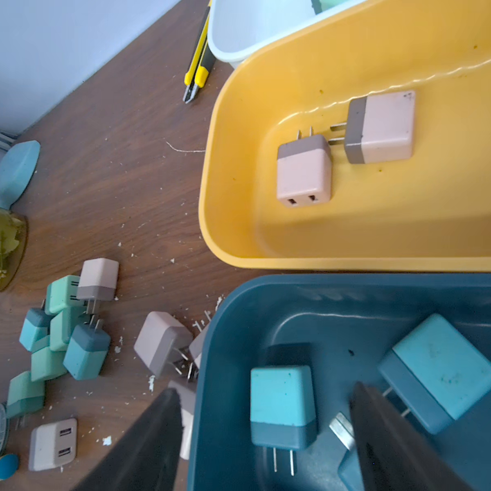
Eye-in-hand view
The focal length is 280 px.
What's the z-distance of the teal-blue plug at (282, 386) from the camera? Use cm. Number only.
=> 18.9
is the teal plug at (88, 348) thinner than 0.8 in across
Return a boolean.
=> false
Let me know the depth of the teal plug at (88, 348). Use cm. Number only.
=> 31.2
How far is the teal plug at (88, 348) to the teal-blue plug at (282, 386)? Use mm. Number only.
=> 244
